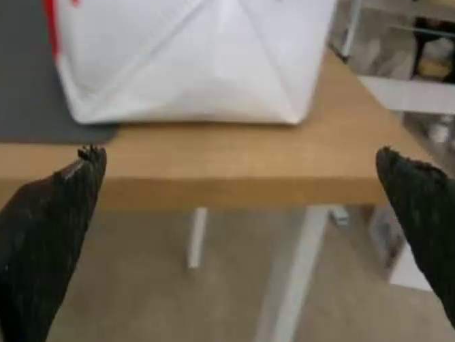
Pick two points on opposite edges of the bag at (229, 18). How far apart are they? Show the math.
Real size ≈ 23.6 cm
Edges: (48, 18), (331, 18)
Size in pixels = 331 - 48 = 283 px
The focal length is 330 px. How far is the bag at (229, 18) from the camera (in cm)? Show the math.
Depth = focal length × real size / size in pixels = 330 × 23.6 / 283 = 27.5 cm
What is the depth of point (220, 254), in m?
1.343
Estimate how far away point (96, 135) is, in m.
0.277
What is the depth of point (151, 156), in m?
0.275
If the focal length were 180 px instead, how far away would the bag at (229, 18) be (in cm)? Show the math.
Depth = focal length × real size / size in pixels = 180 × 23.6 / 283 = 15.0 cm
